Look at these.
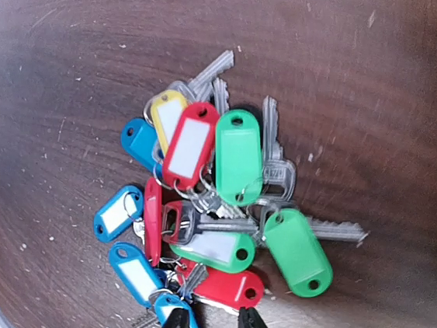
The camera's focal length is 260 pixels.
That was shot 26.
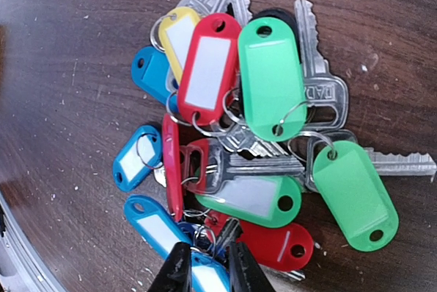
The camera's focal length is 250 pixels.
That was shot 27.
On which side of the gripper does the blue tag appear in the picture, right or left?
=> left
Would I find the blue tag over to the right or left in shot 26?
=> left
